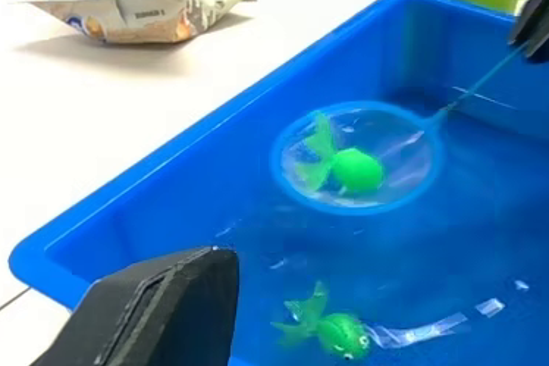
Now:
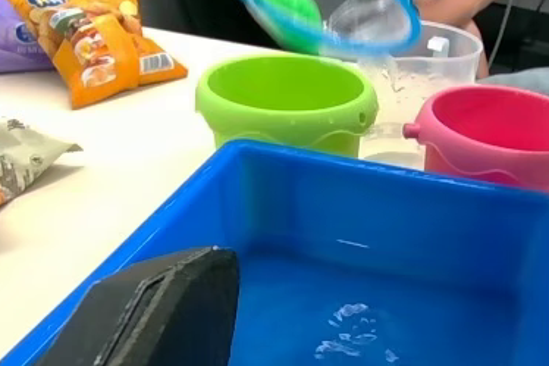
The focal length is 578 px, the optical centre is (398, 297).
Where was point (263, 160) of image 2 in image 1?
[425, 9]
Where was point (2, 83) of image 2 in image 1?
out of view
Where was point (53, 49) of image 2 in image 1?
out of view
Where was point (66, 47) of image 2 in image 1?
out of view
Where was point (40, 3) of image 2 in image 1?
out of view
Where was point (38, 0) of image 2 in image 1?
out of view
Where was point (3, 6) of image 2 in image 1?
out of view
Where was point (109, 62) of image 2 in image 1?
out of view
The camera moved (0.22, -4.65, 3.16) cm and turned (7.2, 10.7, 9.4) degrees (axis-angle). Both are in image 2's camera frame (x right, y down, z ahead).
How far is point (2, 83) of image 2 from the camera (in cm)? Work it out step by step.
In image 1: out of view, so can't triangulate
Depth by eye: about 55.9 cm
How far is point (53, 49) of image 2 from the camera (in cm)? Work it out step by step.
In image 1: out of view, so can't triangulate
Depth by eye: about 53.1 cm
